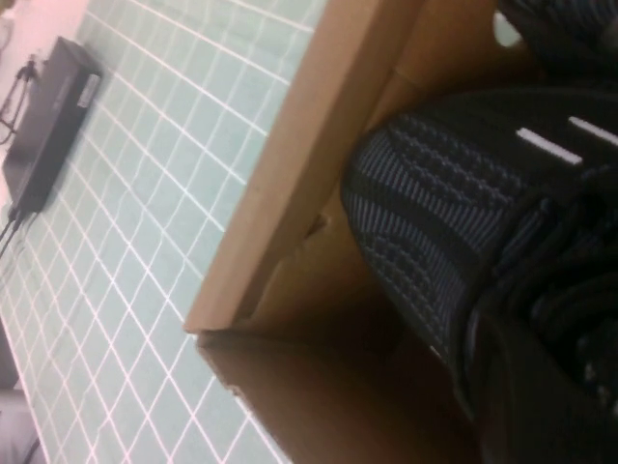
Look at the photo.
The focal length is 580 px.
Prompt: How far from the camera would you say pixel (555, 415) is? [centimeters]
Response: The depth is 4.8 cm.

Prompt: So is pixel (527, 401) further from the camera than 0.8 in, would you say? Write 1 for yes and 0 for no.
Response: 1

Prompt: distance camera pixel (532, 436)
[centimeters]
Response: I'd estimate 4.8 cm.

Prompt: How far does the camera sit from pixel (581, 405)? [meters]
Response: Around 0.048 m.

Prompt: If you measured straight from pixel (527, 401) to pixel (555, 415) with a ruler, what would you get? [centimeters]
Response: roughly 0.3 cm

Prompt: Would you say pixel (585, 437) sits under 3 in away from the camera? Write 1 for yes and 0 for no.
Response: 1

